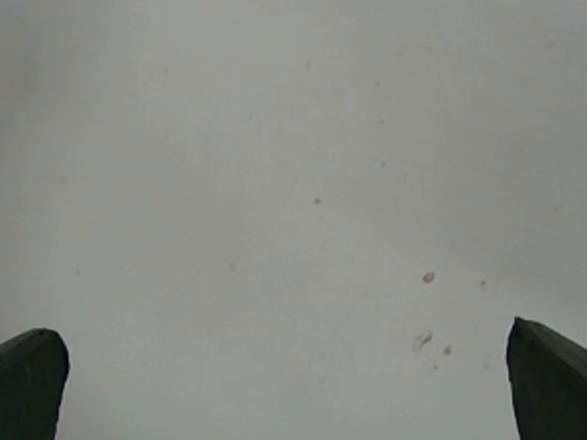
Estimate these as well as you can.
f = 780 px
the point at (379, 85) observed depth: 37.1 cm
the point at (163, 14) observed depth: 46.3 cm
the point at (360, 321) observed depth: 34.7 cm
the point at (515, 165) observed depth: 32.5 cm
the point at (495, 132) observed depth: 33.3 cm
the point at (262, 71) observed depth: 41.2 cm
